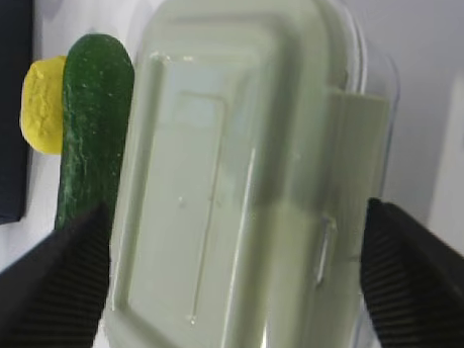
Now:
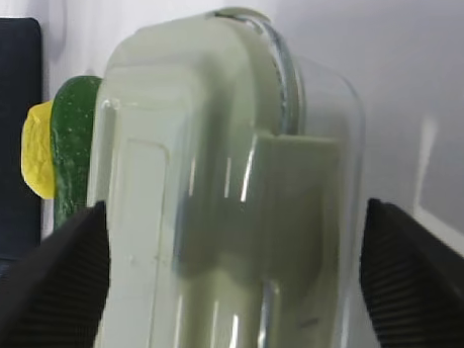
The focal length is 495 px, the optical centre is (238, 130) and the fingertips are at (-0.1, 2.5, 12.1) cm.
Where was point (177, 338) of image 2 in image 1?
[235, 269]
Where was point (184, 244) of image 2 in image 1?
[245, 186]
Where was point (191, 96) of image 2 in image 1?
[261, 53]
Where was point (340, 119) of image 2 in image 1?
[381, 84]
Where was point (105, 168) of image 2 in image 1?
[149, 118]
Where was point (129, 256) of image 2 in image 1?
[179, 198]
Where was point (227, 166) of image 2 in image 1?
[297, 118]
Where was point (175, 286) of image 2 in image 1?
[233, 224]
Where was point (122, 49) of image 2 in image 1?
[169, 6]
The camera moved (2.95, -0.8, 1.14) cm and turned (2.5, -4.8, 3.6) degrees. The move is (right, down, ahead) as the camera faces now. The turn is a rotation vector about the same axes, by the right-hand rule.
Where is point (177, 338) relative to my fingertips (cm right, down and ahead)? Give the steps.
Same point in image 1: (235, 269)
Lens distortion: small
Corrected for the turn = (235, 269) rotated by (-2.5, 4.8, -3.6) degrees = (286, 292)
Shift in x = 286 − 177 = 109 px
Pixels from centre = 286 − 238 = 48 px
Depth = (focal length × move right − pixels from centre × move ahead) ÷ shift = (495 × 2.95 − 48 × 1.14) ÷ 109 = (1460.25 − 54.72) ÷ 109 = 1405.53 ÷ 109 = 12.9 cm
Right of the camera = (x − centre x) × depth ÷ focal length = (177 − 238) × 12.9 ÷ 495 = -1.6 cm
Down from the camera = (y − centre y) × depth ÷ focal length = (338 − 130) × 12.9 ÷ 495 = 5.4 cm
From the fingertips = (right, down, depth) − fingertips = (-1.6, 5.4, 12.9) − (-0.1, 2.5, 12.1) = (-1.5, 2.9, 0.8) cm
If I closed now, would that point be between the fingertips? no
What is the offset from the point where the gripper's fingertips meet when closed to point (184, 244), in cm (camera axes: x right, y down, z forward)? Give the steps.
Same point in image 1: (245, 186)
Lens distortion: small
Corrected for the turn = (245, 186) rotated by (-2.5, 4.8, -3.6) degrees = (291, 206)
Shift in x = 291 − 184 = 107 px
Pixels from centre = 291 − 238 = 53 px
Depth = (focal length × move right − pixels from centre × move ahead) ÷ shift = (495 × 2.95 − 53 × 1.14) ÷ 107 = (1460.25 − 60.42) ÷ 107 = 1399.83 ÷ 107 = 13.1 cm
Right of the camera = (x − centre x) × depth ÷ focal length = (184 − 238) × 13.1 ÷ 495 = -1.4 cm
Down from the camera = (y − centre y) × depth ÷ focal length = (244 − 130) × 13.1 ÷ 495 = 3.0 cm
From the fingertips = (right, down, depth) − fingertips = (-1.4, 3.0, 13.1) − (-0.1, 2.5, 12.1) = (-1.3, 0.5, 1.0) cm
If I closed now, would that point be between the fingertips? maybe
